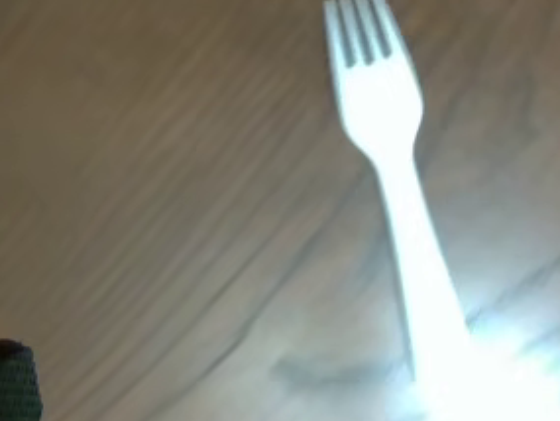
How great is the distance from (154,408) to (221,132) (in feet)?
0.379

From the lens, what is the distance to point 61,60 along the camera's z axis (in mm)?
222

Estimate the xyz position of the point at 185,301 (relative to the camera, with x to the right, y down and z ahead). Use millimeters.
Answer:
(-35, 34, 247)

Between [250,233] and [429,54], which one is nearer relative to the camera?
[429,54]

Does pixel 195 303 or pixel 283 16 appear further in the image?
pixel 195 303

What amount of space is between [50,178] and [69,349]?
6.9cm

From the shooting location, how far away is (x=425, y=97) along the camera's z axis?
21.7 cm

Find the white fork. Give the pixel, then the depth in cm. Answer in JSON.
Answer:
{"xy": [386, 189], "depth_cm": 22.8}

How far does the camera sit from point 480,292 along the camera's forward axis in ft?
0.782

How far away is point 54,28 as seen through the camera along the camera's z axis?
219 mm

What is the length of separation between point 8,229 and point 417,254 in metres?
0.152

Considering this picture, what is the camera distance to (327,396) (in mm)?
256

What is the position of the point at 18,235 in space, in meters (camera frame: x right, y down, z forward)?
(-0.096, 0.009, 0.243)

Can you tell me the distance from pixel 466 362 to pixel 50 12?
199 millimetres

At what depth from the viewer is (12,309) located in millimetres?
253

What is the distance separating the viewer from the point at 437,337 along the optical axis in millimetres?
245

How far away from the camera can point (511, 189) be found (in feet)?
0.740

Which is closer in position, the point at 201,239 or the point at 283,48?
the point at 283,48
